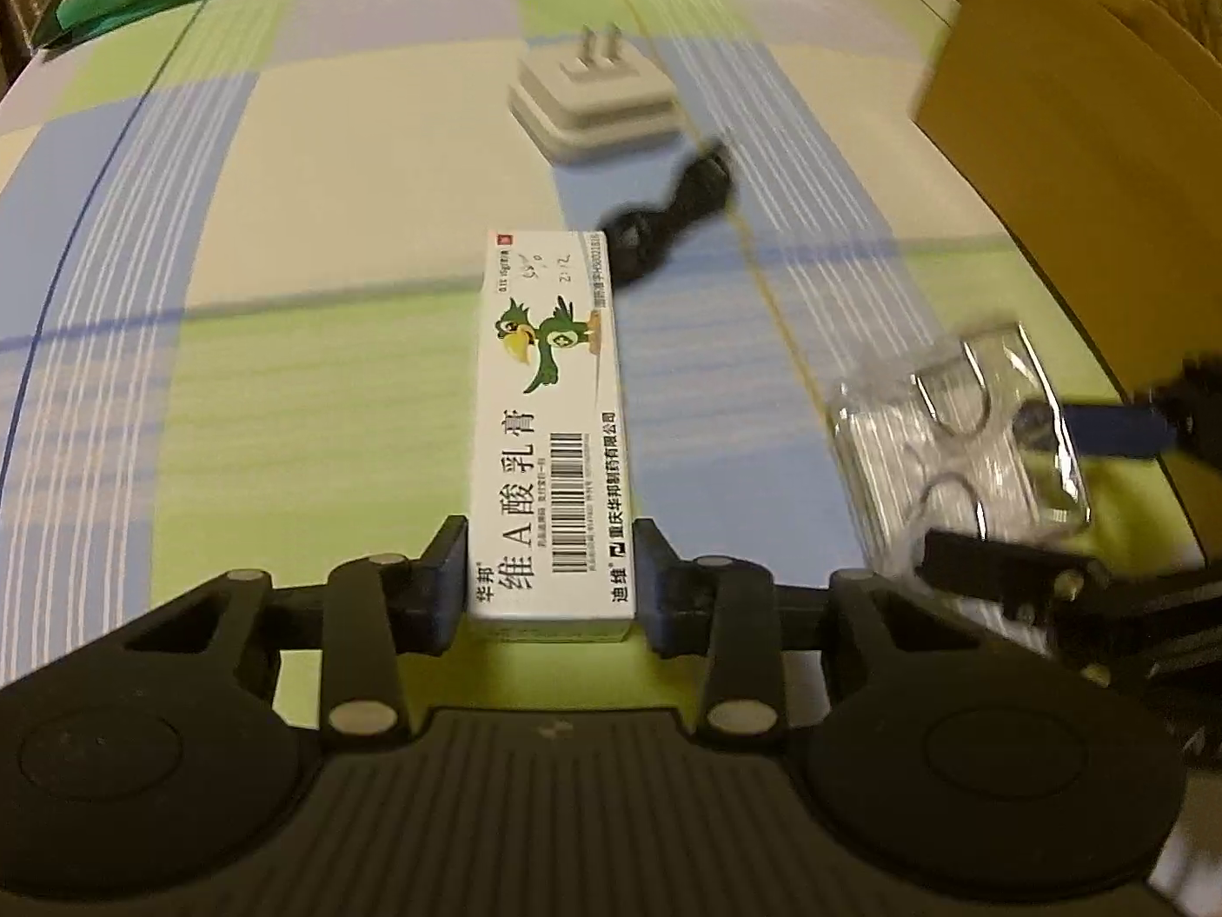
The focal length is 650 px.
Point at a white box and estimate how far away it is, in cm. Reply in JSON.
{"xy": [549, 428], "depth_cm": 15.9}
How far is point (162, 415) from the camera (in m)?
0.19
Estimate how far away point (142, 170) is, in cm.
25.0
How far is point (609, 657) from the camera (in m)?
0.16
